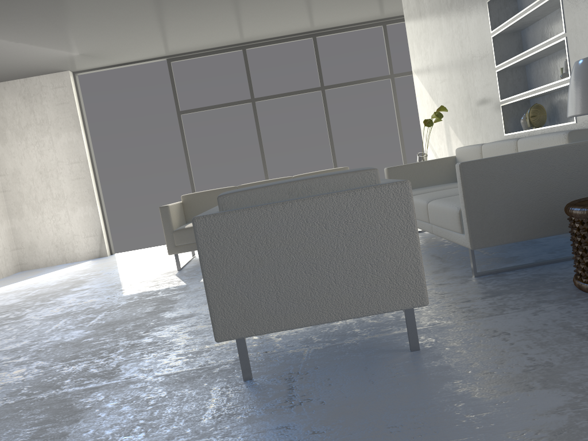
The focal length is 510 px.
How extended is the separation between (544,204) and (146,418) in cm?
206

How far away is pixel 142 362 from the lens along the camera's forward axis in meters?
2.17

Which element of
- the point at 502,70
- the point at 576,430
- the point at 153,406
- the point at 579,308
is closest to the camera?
the point at 576,430

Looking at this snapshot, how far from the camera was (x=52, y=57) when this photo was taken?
19.6ft

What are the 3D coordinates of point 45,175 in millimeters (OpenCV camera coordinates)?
(-3318, -601, 6787)

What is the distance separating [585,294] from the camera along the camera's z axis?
2.06 metres

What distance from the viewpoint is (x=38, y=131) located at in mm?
6732

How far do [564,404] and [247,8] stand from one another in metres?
5.16

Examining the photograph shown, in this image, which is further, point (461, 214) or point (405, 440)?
point (461, 214)

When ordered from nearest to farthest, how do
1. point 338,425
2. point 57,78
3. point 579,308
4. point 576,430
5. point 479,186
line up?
point 576,430 < point 338,425 < point 579,308 < point 479,186 < point 57,78

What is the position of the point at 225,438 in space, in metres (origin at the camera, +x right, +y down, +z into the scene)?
(-0.19, 0.60, 1.39)

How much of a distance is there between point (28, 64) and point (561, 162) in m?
5.98

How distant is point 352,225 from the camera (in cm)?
171

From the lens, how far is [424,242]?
3832 millimetres

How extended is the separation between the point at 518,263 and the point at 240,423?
1880 millimetres

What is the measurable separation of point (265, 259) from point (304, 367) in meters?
0.42

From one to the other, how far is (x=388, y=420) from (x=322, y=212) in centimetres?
68

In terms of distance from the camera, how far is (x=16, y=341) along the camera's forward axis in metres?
2.94

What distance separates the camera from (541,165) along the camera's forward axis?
2.51 m

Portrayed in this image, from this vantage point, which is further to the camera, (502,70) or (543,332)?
(502,70)

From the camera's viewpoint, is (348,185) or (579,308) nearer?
(348,185)

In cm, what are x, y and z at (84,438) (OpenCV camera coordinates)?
(-64, 66, 155)

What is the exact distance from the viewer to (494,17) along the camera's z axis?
12.2ft
